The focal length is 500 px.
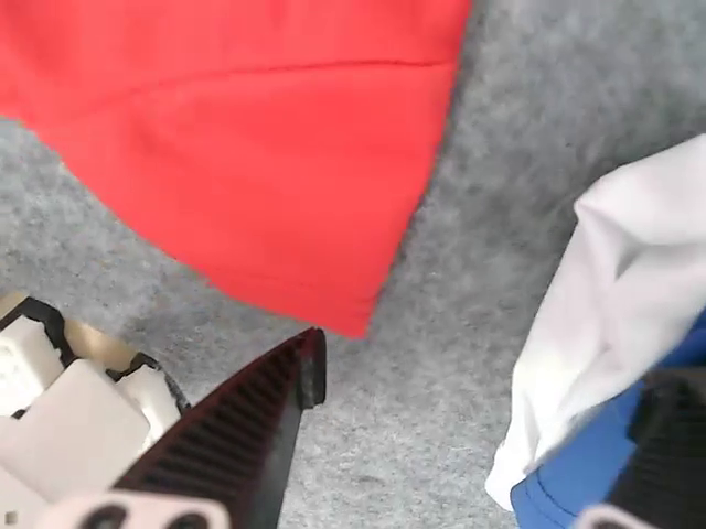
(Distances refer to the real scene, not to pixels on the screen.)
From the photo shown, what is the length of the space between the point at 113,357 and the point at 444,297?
6.04 inches

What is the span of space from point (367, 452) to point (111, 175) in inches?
6.18

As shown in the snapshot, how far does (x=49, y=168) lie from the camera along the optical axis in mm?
178

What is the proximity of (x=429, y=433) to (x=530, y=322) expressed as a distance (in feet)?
0.233

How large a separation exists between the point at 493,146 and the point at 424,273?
0.050 metres

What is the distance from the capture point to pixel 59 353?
8.72 inches

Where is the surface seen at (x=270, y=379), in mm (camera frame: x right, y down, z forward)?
(-20, 25, 109)

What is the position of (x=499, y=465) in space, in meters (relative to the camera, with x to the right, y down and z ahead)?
(0.056, 0.083, 0.205)

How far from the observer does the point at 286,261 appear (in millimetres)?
180

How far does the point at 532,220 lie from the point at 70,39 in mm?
157

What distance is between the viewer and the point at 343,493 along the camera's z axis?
9.66 inches

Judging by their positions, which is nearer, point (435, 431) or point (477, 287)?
point (477, 287)

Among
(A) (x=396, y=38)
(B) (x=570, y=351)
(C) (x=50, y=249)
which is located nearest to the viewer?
(A) (x=396, y=38)

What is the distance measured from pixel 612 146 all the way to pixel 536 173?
0.073 ft

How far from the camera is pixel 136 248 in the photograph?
0.190 metres

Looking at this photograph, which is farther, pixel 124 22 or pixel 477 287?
pixel 477 287

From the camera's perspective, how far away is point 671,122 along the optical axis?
143 mm

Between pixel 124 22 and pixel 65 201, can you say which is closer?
pixel 124 22

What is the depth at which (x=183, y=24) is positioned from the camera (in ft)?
0.486

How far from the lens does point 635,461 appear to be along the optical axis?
0.284ft

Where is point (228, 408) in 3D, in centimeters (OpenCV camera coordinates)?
(-2.7, 2.8, 9.8)

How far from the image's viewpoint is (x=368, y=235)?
0.170 m

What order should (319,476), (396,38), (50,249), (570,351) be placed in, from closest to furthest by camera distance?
1. (396,38)
2. (570,351)
3. (50,249)
4. (319,476)
